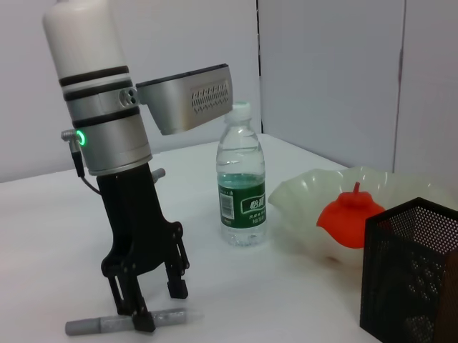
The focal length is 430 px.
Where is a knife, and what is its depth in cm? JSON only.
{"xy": [107, 326], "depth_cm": 40.7}
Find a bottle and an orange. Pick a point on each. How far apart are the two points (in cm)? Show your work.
Bottle: at (242, 183), depth: about 51.5 cm
Orange: at (351, 218), depth: about 48.9 cm
Offset in the image plane: about 12.8 cm
Depth offset = 51.5 - 48.9 = 2.6 cm
Total distance = sqrt(offset in the image plane^2 + depth offset^2) = sqrt(12.8^2 + 2.6^2) = 13.1 cm
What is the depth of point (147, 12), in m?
0.866
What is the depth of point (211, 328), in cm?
41.2
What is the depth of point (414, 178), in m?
0.578
